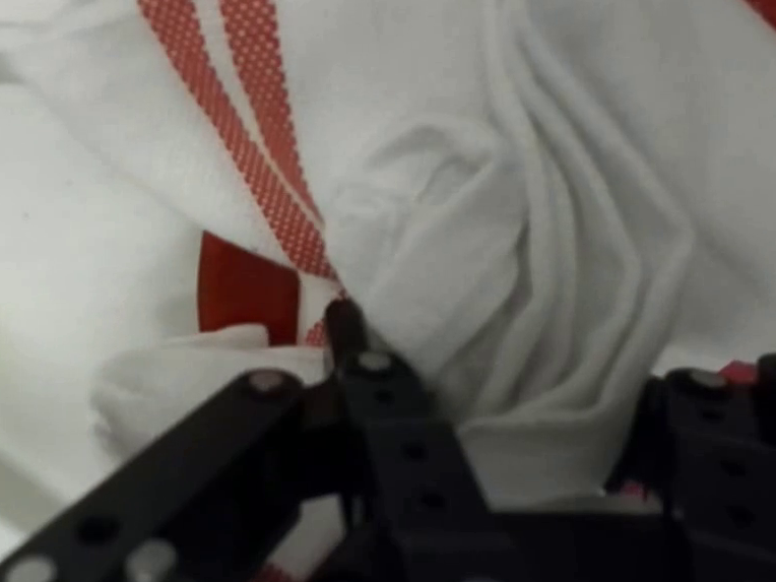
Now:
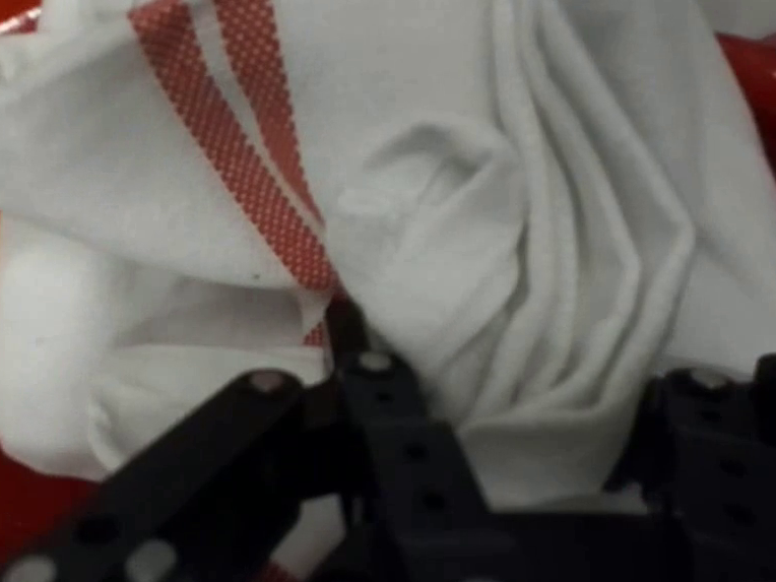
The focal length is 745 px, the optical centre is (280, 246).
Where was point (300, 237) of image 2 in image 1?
moved
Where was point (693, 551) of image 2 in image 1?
on the gripper
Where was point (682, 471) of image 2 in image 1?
on the gripper
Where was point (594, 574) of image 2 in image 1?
on the gripper
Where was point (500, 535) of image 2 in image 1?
on the gripper
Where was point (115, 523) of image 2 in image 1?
on the gripper
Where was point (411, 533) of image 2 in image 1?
on the gripper
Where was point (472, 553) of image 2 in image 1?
on the gripper
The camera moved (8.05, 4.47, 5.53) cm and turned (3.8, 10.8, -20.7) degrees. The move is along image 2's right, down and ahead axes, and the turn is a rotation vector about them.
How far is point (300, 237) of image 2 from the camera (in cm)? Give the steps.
Same point in image 1: it moved, so can't triangulate
Depth by eye ≈ 15.4 cm
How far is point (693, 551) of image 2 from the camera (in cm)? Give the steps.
Same point in image 1: it moves with the camera, so can't triangulate
Depth by eye ≈ 7.8 cm
